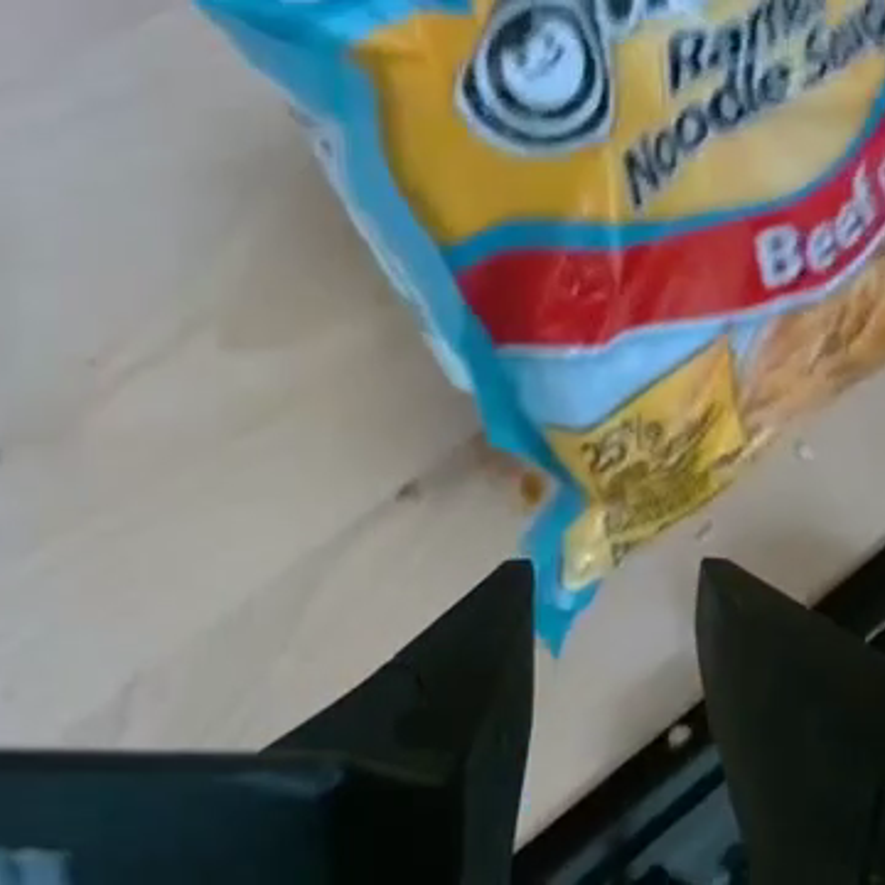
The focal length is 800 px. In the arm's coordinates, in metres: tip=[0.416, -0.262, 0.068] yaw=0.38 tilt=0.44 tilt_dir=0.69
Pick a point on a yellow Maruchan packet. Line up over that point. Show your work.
Yellow Maruchan packet: at (655, 180)
Where the gripper would land: (520, 523)
Error right in the image ~ 0.012 m
Error up in the image ~ 0.054 m
Image right, in the arm's axes = (cos(yaw), sin(yaw)) = (cos(0.38), sin(0.38)) = (0.929, 0.371)
Image up, in the arm's axes = (-sin(yaw), cos(yaw)) = (-0.371, 0.929)
Move = error right * image right + error up * image up = 0.012 * (0.929, 0.371) + 0.054 * (-0.371, 0.929) = (-0.009, 0.055) m
Goal = tip + move = (0.416, -0.262) + (-0.009, 0.055) = (0.407, -0.207) m
Distance to move = sqrt((-0.009)**2 + 0.055**2) = 0.056 m
Lined up before moving (within 0.02 m)? 0.056 >= 0.02, so no
